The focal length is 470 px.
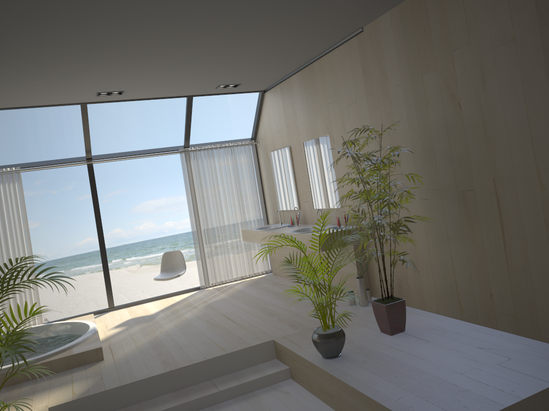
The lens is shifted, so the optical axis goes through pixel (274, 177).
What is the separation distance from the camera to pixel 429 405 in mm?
2681

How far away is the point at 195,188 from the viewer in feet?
23.1

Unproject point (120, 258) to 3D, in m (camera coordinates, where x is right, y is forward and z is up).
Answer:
(-5.30, 16.32, -2.81)

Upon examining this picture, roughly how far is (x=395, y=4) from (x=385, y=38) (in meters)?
0.33

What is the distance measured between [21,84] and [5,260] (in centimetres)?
247

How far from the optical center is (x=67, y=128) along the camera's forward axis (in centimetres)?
1599

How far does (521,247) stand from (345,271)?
2.27 meters

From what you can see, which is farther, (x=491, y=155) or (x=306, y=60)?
(x=306, y=60)

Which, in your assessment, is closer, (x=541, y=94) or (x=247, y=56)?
(x=541, y=94)

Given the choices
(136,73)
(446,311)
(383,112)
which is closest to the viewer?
(446,311)

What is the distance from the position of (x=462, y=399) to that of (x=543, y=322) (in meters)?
1.01

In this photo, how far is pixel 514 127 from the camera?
3265 millimetres

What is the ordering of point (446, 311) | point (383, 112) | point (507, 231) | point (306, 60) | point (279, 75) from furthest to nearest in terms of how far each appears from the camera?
point (279, 75)
point (306, 60)
point (383, 112)
point (446, 311)
point (507, 231)

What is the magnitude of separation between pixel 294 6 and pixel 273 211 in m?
3.98

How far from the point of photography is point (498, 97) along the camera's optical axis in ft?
11.0

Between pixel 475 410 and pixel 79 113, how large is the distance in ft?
52.6

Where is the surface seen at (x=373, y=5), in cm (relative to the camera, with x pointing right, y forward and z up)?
(85, 405, 147)

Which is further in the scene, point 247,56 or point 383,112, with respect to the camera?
point 247,56

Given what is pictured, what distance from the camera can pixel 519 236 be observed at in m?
3.35

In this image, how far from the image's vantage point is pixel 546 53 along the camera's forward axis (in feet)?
9.81

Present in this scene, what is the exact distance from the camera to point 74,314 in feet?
51.2

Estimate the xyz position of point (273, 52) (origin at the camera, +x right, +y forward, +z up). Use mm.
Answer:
(-14, 5009, 1321)

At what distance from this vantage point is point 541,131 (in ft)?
10.1
